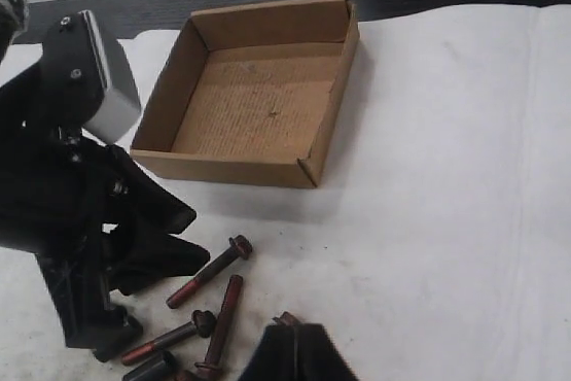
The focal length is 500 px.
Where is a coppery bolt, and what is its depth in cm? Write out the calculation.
Location: (240, 248)
Edge pixels: (179, 306), (247, 240)
Span in pixels = sqrt((247 - 179)^2 + (306 - 240)^2) = 95 px
True span ≈ 7.1 cm
Distance = focal length * true span / span in pixels = 500 * 7.1 / 95 = 37.4 cm
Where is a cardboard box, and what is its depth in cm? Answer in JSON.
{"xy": [243, 107], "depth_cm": 44.2}
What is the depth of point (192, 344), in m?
0.359
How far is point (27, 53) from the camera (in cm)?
60.8
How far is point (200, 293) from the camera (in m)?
0.376
